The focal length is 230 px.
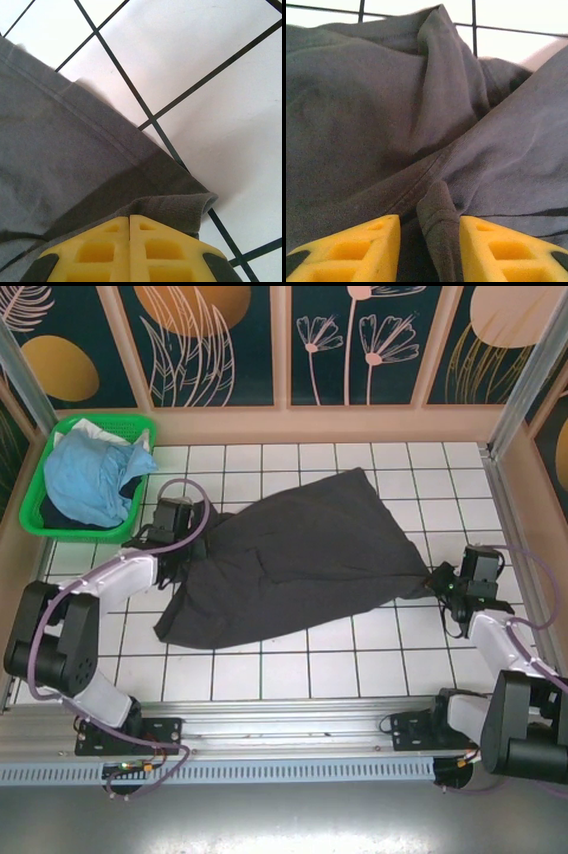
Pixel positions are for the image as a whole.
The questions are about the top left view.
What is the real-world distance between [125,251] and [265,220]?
0.318ft

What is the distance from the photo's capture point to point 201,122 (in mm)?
151

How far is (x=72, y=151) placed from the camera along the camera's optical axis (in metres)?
0.189

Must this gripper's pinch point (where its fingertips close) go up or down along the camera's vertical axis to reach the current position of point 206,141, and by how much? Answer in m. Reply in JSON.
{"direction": "up", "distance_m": 0.035}

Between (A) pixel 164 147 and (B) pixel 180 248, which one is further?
(A) pixel 164 147

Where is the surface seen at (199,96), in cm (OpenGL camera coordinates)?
(3.8, 2.9, -15.4)

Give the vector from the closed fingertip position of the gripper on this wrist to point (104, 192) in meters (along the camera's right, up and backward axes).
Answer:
(-0.022, -0.003, -0.078)

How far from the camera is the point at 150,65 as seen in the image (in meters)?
0.173

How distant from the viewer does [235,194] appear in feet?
0.447

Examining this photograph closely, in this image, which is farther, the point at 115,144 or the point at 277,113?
the point at 115,144

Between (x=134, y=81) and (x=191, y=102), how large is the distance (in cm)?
4.8

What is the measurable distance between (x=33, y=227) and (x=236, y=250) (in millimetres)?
156

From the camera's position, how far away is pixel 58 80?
0.685ft

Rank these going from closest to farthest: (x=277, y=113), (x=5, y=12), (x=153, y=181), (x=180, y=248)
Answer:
1. (x=180, y=248)
2. (x=277, y=113)
3. (x=153, y=181)
4. (x=5, y=12)

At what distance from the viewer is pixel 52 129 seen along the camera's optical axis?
0.660 ft

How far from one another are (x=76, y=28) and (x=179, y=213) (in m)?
0.187

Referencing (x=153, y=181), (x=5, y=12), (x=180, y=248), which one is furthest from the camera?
(x=5, y=12)

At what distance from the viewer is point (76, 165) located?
0.185 m

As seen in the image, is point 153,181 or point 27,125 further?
point 27,125

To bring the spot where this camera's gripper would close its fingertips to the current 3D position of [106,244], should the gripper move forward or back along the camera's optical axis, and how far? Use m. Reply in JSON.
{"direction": "back", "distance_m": 0.024}

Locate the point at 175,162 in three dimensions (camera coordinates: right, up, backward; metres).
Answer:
(0.022, -0.014, -0.153)

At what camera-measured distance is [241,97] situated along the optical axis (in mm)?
143

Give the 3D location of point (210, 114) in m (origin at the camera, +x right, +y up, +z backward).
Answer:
(0.043, 0.017, -0.149)

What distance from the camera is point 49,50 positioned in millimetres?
223

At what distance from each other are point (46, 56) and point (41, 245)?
175mm

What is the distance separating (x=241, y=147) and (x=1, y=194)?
21.1 centimetres

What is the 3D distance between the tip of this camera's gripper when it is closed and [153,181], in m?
0.066
